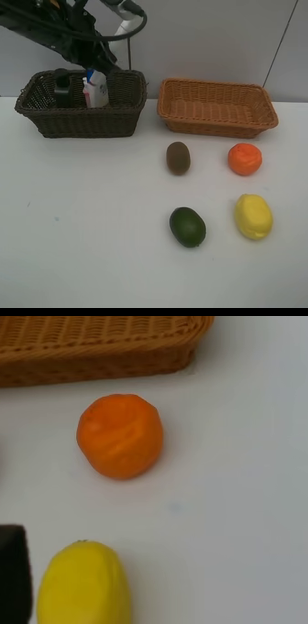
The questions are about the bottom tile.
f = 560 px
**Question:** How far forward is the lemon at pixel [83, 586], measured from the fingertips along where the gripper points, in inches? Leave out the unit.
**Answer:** 7.2

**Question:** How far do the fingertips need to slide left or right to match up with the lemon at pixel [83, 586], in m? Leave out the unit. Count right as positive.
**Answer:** -0.073

